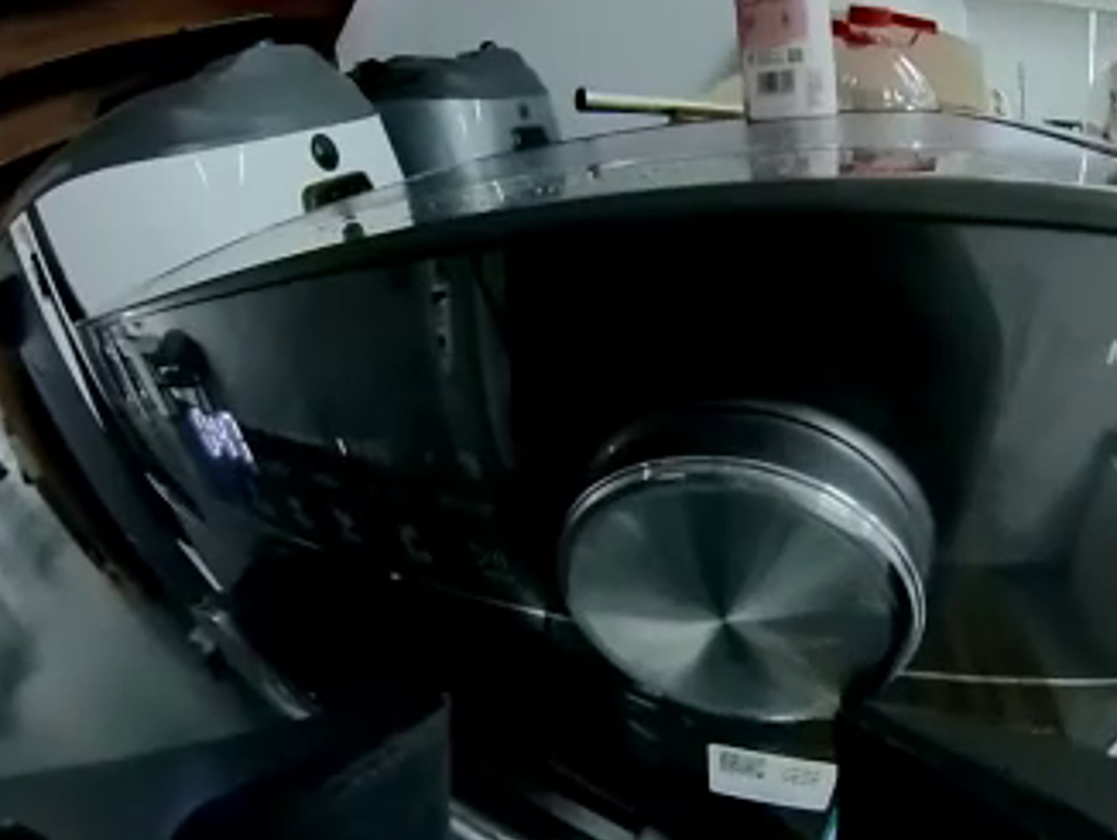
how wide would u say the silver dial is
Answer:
Looks like 0.06 metres.
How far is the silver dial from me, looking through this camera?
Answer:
That's 0.08 metres.
